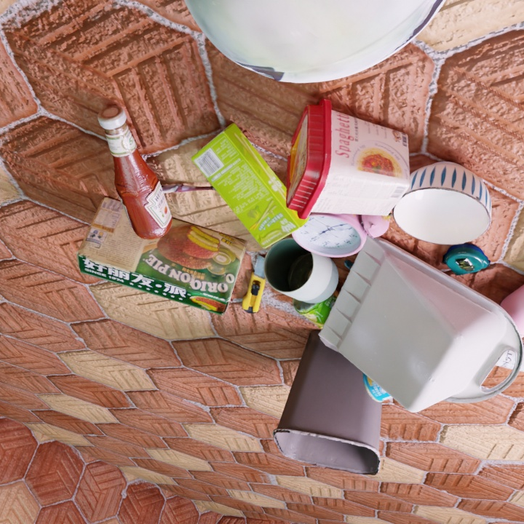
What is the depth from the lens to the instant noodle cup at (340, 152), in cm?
77.6
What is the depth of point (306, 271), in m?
0.97
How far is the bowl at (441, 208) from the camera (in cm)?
81.0
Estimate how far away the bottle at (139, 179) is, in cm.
91.6
